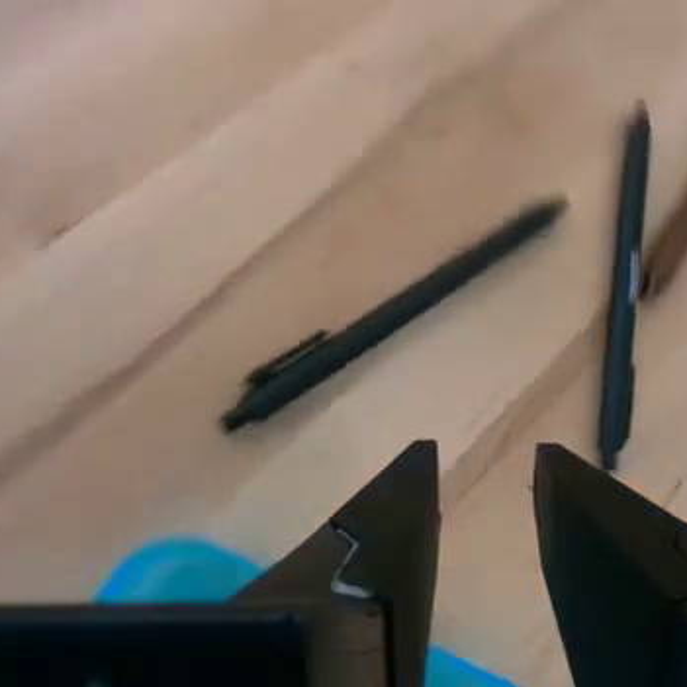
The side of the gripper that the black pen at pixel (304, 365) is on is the left.
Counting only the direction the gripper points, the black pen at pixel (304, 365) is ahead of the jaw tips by 98 mm.
